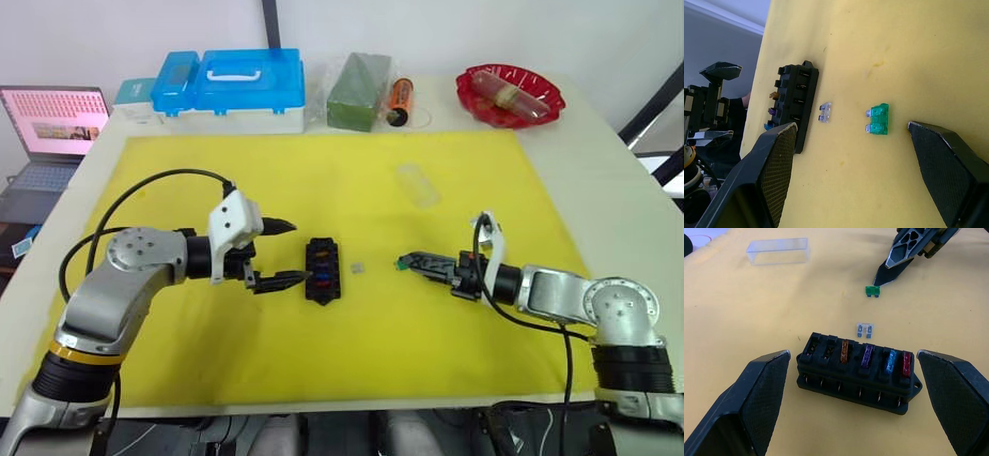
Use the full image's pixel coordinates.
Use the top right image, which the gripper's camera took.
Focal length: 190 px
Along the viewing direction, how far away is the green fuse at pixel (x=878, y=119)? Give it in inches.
Looks like 4.4 in.
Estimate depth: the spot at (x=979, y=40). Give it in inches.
Looks like 3.1 in.
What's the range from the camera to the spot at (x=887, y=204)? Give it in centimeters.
Maybe 10.0 cm.
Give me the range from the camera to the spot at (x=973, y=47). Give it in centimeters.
About 8.0 cm.
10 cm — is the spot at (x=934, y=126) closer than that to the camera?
Yes
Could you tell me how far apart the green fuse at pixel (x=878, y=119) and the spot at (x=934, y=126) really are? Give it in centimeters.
roughly 3.3 cm
